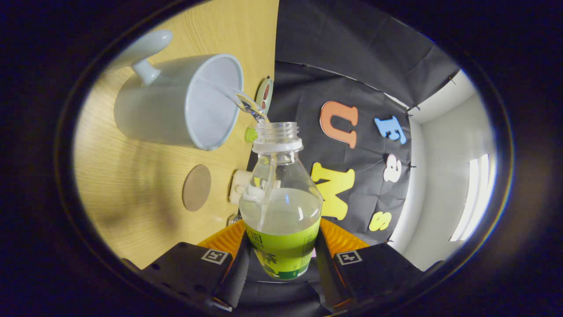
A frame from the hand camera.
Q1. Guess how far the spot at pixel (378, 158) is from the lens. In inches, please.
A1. About 33.6 inches

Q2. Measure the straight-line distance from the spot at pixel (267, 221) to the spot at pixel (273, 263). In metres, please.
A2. About 0.068 metres

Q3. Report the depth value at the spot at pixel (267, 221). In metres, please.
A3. About 0.088 metres

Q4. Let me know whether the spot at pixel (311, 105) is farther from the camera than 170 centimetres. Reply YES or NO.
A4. NO

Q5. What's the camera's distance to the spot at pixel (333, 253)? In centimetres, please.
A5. About 7.4 centimetres

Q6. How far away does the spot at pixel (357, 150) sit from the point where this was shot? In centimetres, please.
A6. About 83.0 centimetres

